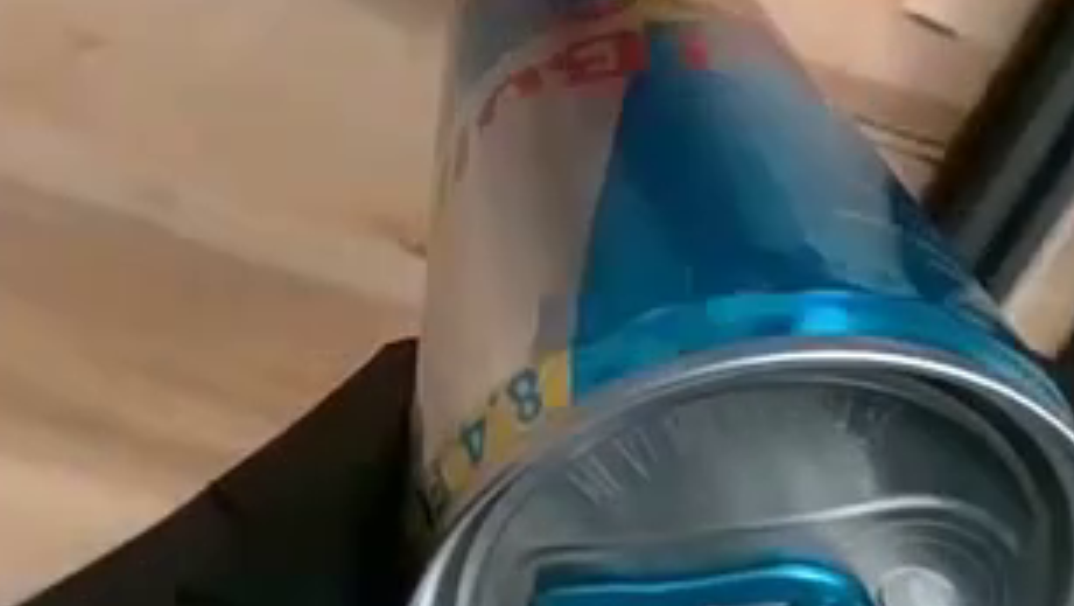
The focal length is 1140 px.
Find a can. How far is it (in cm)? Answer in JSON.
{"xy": [774, 593], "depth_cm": 7.7}
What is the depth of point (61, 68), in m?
0.21
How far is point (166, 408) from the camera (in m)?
0.24
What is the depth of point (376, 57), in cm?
21.9
